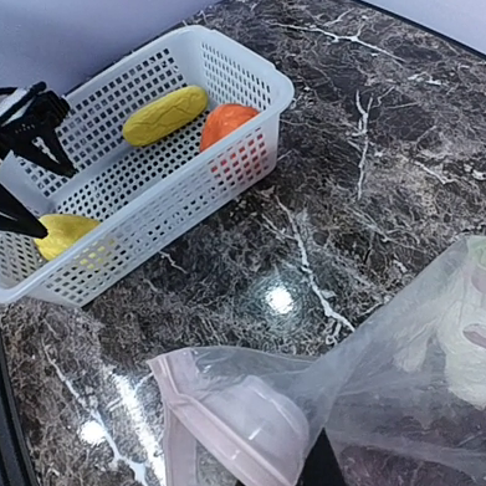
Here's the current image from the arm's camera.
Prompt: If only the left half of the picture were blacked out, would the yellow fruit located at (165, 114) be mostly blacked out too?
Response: yes

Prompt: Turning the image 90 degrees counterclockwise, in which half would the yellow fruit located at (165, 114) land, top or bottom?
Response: bottom

